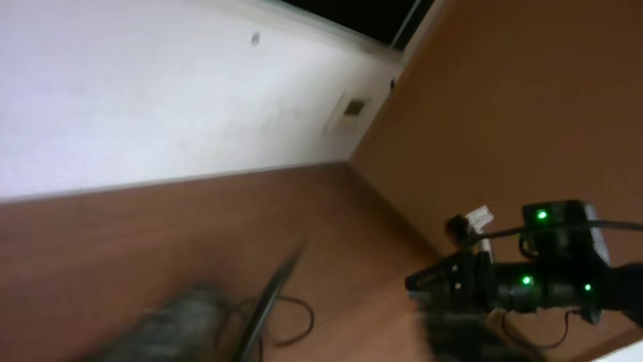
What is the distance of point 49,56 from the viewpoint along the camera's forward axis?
408mm

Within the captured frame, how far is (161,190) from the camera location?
65.9 centimetres

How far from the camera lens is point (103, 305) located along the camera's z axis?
0.449 m

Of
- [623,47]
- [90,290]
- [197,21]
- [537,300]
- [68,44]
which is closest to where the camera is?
[537,300]

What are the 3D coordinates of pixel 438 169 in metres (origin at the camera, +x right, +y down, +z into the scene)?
(0.352, -0.037, 0.986)

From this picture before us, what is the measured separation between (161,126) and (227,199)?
216mm

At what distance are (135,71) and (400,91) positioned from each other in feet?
2.532

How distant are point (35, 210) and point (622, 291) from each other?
0.775 m

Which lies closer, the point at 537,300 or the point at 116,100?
the point at 537,300

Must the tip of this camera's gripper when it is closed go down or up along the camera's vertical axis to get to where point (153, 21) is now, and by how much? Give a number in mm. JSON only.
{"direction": "up", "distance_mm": 260}

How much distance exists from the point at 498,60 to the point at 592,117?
9.94 inches

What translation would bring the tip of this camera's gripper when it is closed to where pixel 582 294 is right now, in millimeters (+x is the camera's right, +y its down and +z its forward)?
(287, 90, 260)

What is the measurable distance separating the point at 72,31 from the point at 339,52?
0.512 m

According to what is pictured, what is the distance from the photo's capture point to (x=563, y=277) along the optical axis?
36.9 centimetres

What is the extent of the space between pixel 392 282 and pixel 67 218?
2.168ft

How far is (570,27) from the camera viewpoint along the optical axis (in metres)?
0.737

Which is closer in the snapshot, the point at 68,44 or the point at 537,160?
the point at 68,44

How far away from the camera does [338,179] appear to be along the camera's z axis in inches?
40.98

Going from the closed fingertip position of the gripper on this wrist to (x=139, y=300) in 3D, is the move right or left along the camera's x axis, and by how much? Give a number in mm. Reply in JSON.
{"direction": "left", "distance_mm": 269}

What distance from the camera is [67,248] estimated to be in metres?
0.483

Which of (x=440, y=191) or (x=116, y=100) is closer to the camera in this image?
(x=116, y=100)

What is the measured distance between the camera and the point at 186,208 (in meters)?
0.652

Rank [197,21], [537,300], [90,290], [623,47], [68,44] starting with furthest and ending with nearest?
[623,47] > [197,21] > [90,290] > [68,44] > [537,300]

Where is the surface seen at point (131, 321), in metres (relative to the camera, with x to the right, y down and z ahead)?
(-0.267, 0.195, 0.452)

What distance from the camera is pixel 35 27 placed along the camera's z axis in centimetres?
38.1

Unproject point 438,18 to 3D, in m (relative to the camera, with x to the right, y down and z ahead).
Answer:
(0.333, -0.467, 0.929)

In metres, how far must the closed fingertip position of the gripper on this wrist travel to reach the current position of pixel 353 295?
0.633
